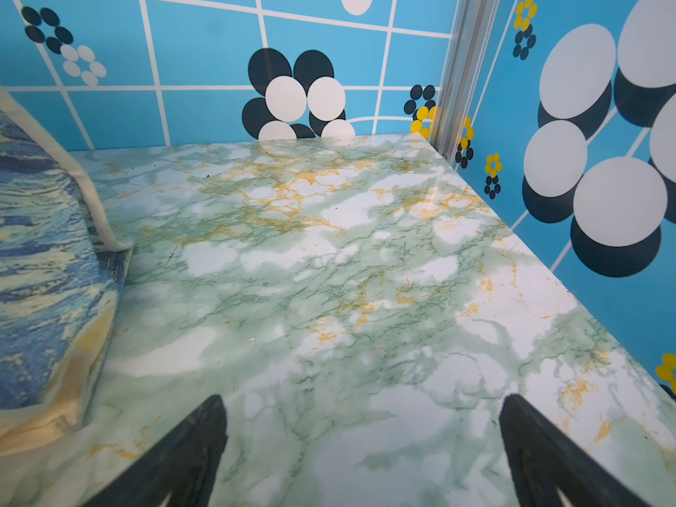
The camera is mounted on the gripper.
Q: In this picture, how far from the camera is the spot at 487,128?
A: 410 mm
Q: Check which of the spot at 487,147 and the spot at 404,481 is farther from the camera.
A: the spot at 487,147
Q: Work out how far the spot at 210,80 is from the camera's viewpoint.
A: 382 mm
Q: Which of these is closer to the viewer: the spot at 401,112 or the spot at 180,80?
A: the spot at 180,80
